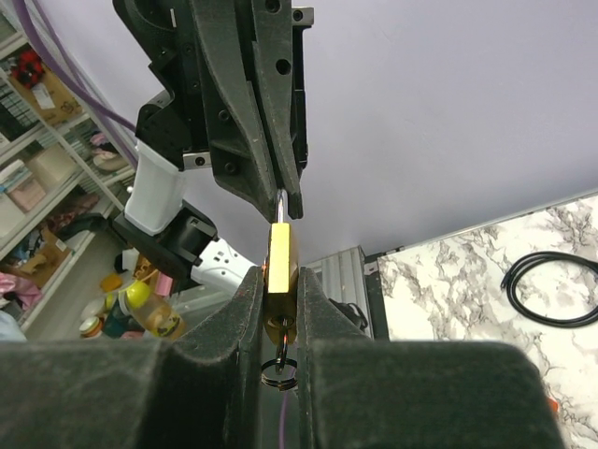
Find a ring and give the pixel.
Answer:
[278,367]

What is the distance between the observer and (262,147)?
0.17 meters

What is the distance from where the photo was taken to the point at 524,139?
660 millimetres

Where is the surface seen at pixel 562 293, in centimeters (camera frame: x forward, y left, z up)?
(55.7, -40.2, -10.2)

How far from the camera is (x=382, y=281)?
2.407ft

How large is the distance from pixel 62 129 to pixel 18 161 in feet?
0.93

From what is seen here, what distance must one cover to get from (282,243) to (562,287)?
60.4 cm

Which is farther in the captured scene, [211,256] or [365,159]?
[365,159]

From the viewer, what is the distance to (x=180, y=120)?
300 mm

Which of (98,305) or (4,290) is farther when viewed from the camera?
(98,305)

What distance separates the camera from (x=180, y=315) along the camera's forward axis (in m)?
0.93

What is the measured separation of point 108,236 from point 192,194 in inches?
91.54

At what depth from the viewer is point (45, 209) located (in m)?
2.02

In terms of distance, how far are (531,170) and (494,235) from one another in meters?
0.14

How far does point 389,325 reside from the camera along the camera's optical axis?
65.1cm

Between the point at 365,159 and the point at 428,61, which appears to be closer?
the point at 428,61

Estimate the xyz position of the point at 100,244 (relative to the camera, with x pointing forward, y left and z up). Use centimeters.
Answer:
(263.1, 145.3, -13.0)

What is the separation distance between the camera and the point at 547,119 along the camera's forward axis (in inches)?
25.04
